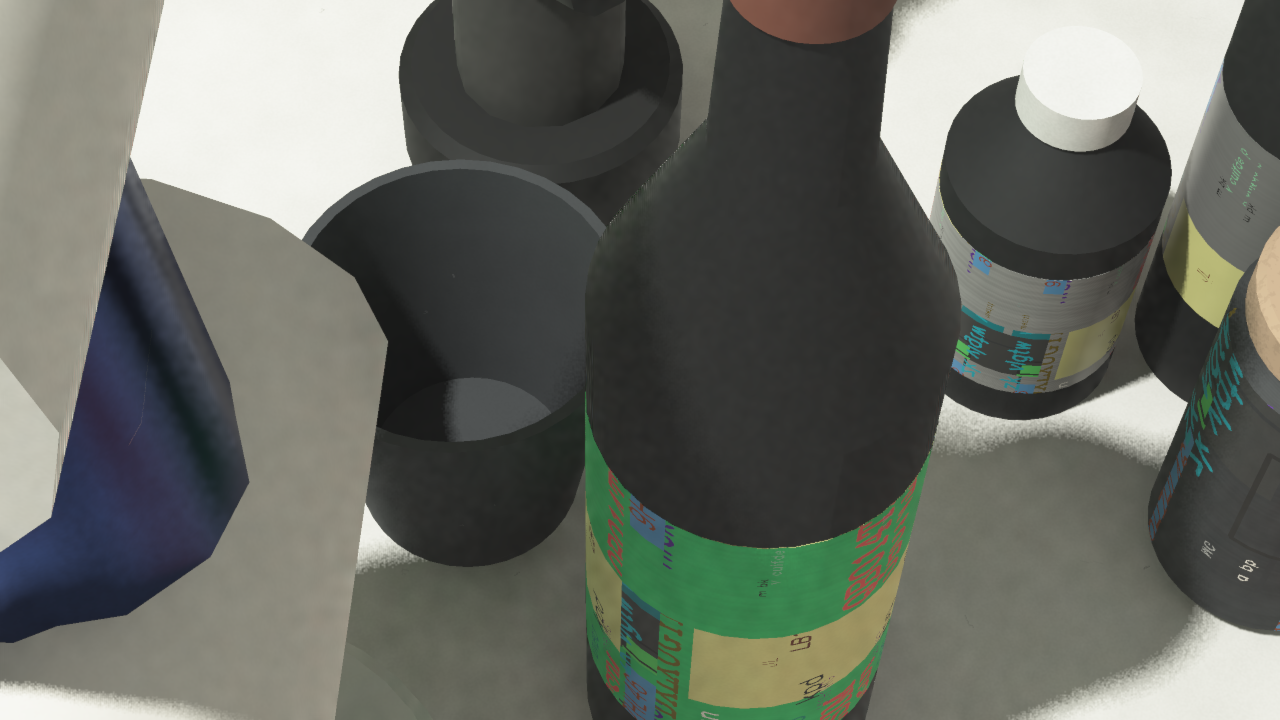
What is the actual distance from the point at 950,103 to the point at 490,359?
17.4 centimetres

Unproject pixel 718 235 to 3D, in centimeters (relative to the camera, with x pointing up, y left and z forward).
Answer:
(2.3, -1.4, 43.6)

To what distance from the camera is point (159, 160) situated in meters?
0.726

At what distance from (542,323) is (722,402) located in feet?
0.675

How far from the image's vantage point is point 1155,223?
622 millimetres

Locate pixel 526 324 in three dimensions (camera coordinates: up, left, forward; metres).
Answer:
(0.010, 0.031, 0.659)

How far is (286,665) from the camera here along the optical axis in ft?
1.347

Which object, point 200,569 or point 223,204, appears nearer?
point 200,569

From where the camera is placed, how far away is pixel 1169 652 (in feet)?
2.114

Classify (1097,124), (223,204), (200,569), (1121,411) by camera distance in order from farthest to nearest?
(1121,411) → (1097,124) → (223,204) → (200,569)

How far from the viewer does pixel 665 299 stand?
45.1cm

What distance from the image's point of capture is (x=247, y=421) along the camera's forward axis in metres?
0.420

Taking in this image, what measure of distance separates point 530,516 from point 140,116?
0.657 feet

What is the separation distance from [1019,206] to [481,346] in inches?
6.26

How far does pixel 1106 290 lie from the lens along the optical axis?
0.632m

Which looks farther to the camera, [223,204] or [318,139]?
[318,139]

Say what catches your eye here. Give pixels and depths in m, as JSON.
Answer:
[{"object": "cup", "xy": [471, 351], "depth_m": 0.673}]

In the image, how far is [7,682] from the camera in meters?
0.379
